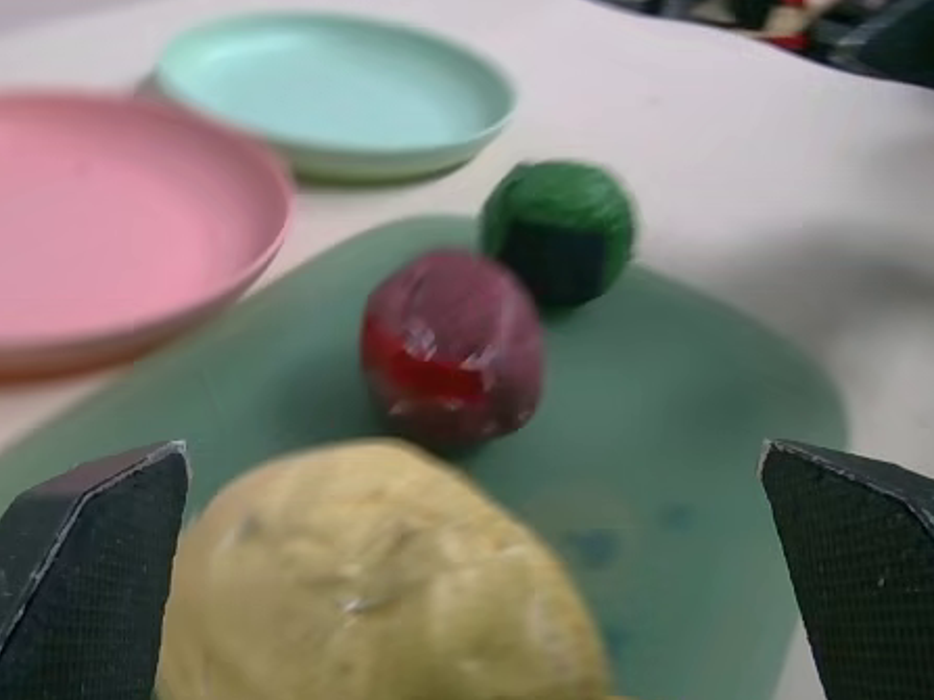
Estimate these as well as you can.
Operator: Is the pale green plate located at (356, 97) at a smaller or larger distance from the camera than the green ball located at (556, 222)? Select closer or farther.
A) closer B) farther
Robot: B)
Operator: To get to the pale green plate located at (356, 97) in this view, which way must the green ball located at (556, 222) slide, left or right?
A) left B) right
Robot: A)
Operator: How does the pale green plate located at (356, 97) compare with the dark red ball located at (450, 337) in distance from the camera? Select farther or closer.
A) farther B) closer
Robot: A)
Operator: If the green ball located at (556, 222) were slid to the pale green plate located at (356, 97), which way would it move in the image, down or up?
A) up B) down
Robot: A)
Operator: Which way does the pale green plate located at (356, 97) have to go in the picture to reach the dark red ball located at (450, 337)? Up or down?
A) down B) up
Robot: A)
